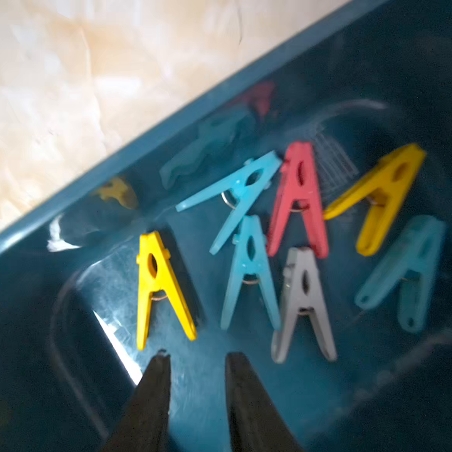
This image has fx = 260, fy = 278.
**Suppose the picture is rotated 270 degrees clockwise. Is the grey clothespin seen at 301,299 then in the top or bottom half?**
Top.

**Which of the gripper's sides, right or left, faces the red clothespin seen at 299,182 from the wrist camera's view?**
Right.

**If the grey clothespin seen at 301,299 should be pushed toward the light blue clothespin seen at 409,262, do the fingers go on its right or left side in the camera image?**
Left.

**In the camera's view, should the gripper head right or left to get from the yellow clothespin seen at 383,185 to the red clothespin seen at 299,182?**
Left.

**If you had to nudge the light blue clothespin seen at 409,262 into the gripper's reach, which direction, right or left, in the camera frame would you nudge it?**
Left.

